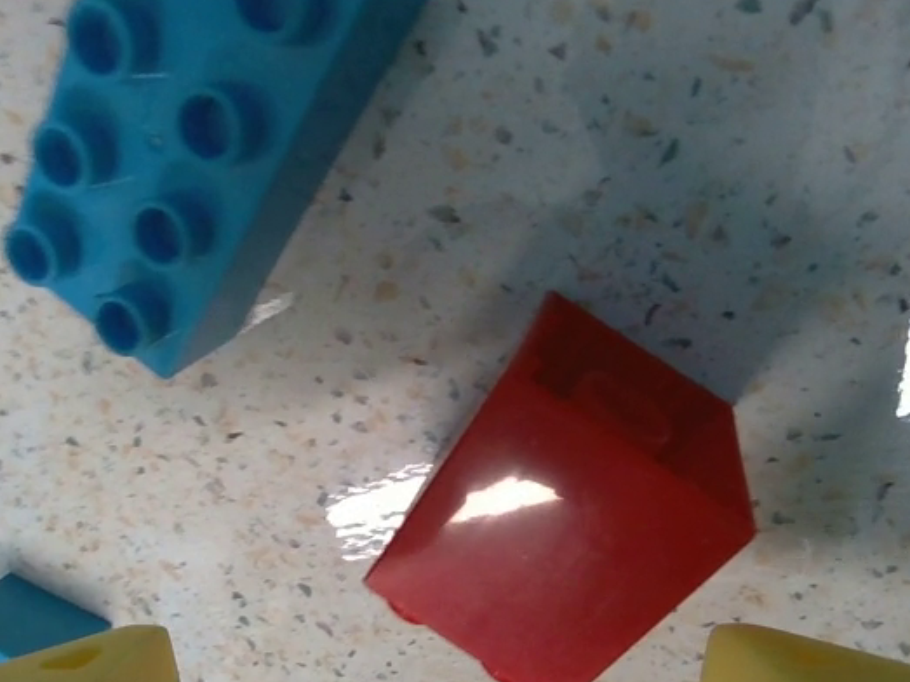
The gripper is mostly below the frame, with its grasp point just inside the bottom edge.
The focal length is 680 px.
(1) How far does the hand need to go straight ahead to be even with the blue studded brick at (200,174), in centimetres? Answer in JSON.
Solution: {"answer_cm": 2.2}
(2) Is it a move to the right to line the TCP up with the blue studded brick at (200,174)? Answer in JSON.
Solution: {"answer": false}
